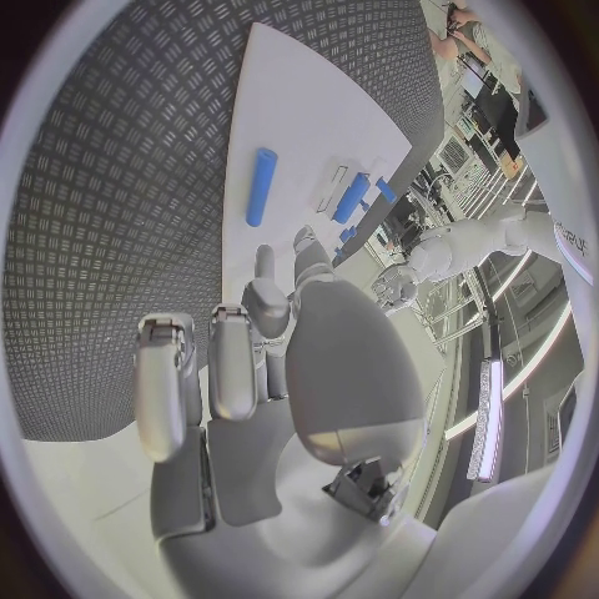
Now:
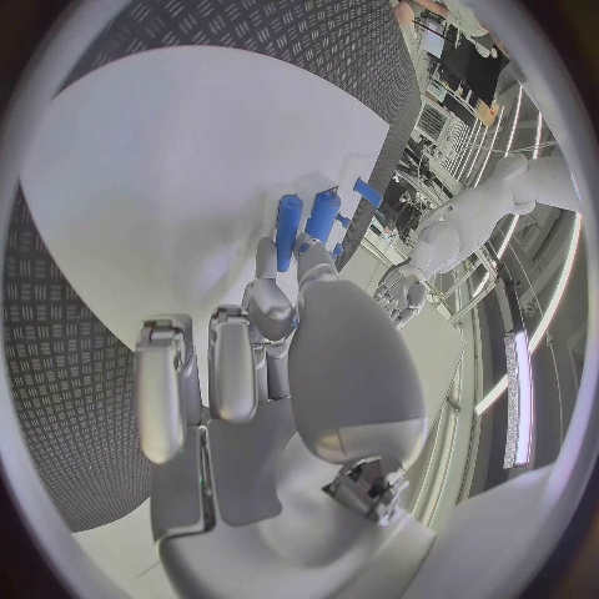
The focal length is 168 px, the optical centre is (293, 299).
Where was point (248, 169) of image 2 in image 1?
[328, 138]
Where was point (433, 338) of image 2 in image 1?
[416, 353]
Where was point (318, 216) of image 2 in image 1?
[352, 191]
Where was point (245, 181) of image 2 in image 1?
[323, 144]
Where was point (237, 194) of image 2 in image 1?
[318, 149]
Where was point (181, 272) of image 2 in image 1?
[275, 177]
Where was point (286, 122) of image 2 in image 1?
[352, 121]
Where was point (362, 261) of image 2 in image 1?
[362, 263]
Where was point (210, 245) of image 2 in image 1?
[294, 171]
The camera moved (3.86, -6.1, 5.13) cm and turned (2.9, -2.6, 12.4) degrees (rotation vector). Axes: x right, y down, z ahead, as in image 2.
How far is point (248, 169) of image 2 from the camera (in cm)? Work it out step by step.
In image 1: (328, 138)
Lens distortion: too large to triangulate
Depth by eye ≈ 8.5 cm
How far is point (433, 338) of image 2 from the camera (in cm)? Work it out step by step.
In image 1: (416, 353)
Lens distortion: too large to triangulate
Depth by eye ≈ 94.3 cm
